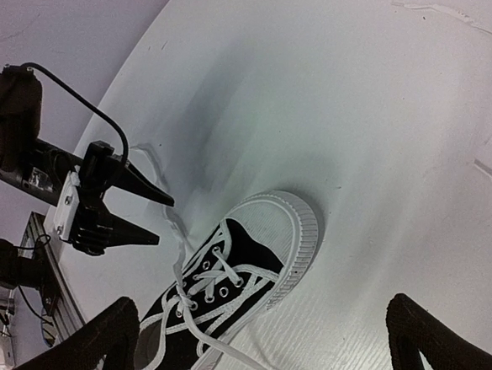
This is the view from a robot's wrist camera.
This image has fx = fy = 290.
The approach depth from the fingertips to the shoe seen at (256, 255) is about 11 centimetres.
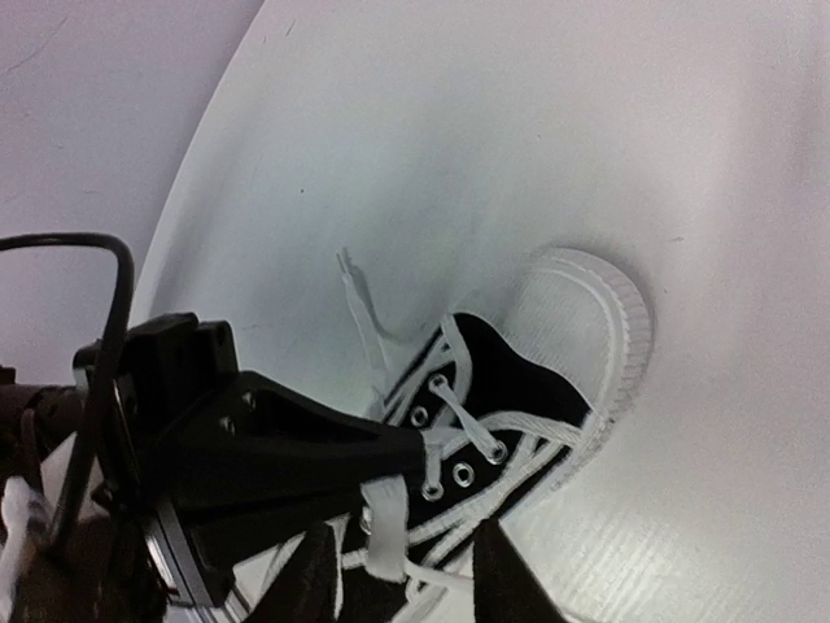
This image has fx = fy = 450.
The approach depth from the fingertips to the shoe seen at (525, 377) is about 7 centimetres.
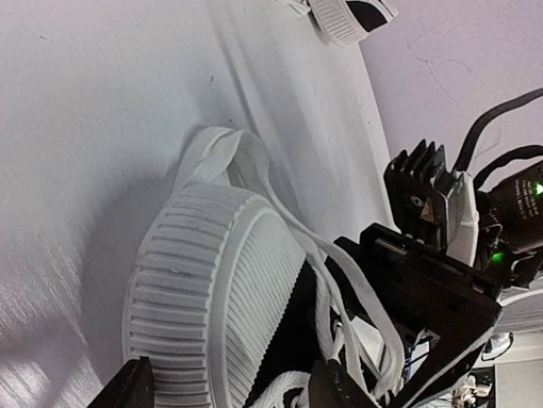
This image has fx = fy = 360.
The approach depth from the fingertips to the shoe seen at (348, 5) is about 32 centimetres.
